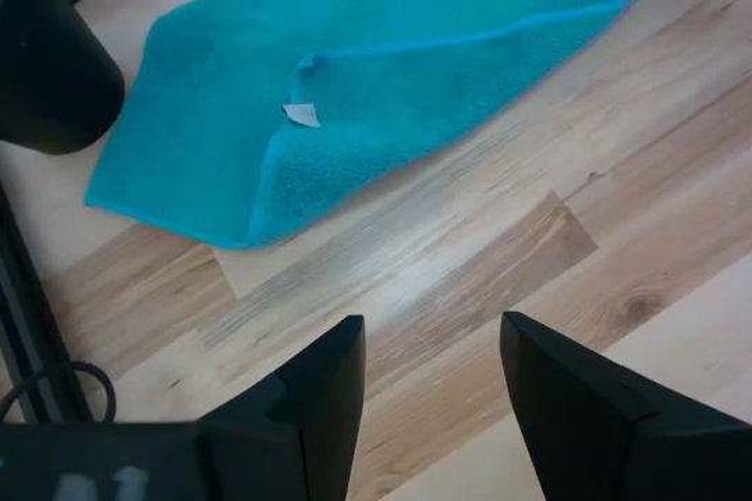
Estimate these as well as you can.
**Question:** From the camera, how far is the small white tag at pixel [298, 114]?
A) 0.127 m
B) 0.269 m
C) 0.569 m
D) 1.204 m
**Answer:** B

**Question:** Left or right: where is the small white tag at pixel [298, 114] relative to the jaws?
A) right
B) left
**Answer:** B

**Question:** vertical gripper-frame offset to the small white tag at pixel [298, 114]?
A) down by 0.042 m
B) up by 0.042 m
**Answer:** B

